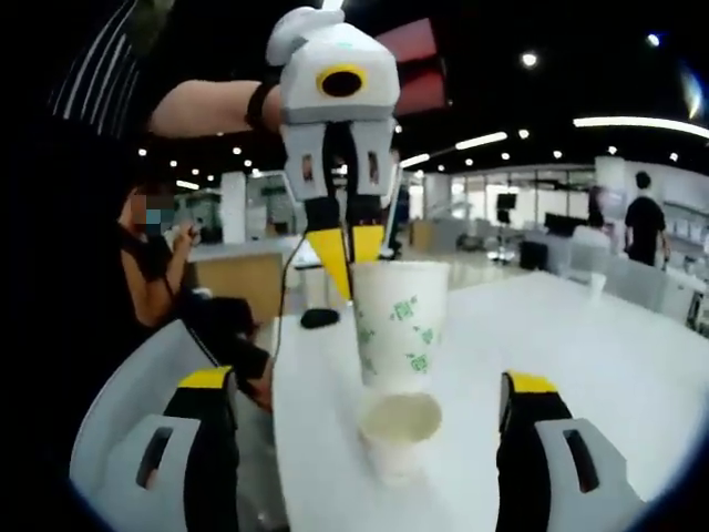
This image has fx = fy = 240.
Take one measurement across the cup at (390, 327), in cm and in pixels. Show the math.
True span ~ 5.5 cm
Opposite edges: (357, 327), (442, 327)
Apparent span = 442 - 357 = 85 px
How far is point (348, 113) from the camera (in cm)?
13.8
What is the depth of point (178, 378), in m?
0.18
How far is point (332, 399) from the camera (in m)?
0.31
